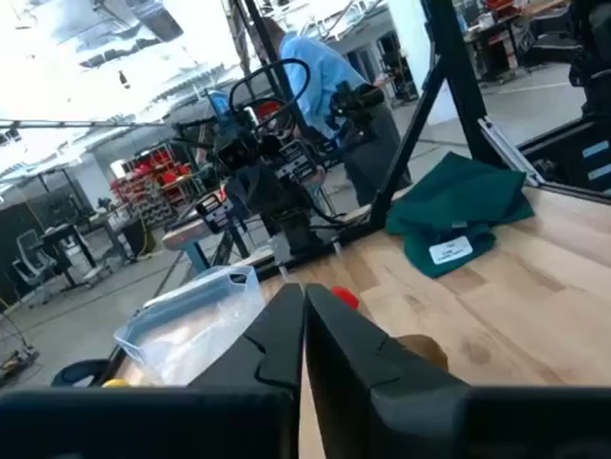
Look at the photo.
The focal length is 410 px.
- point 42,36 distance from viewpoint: 4176 millimeters
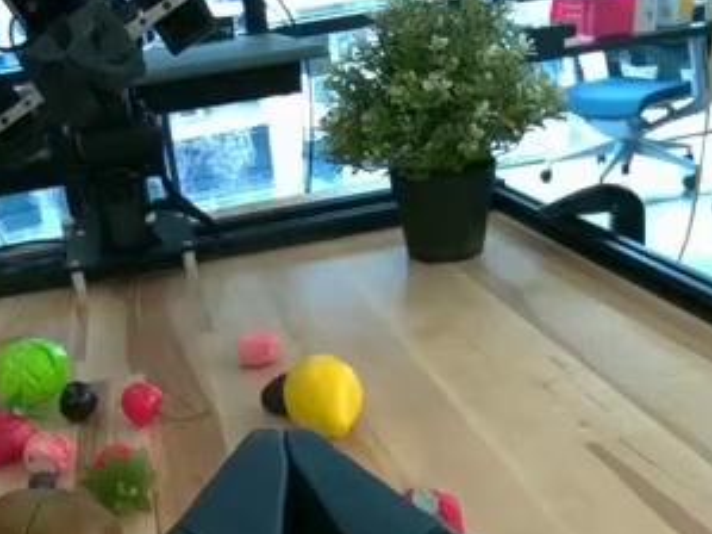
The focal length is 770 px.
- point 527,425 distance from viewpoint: 440 millimeters
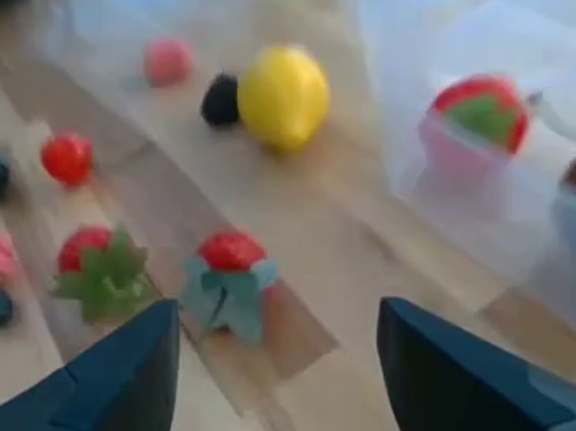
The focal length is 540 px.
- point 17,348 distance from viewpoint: 202 millimeters
